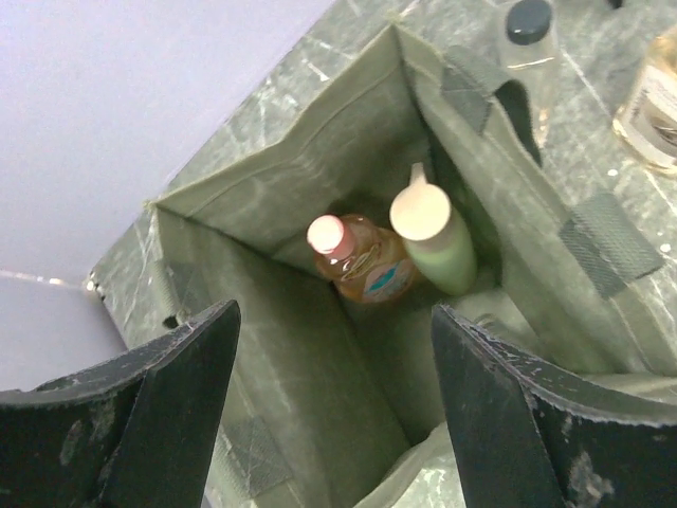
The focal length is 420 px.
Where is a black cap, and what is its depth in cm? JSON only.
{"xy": [530, 16], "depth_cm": 33.4}
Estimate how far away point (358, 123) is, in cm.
29.9
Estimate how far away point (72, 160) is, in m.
0.56
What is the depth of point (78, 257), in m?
0.69
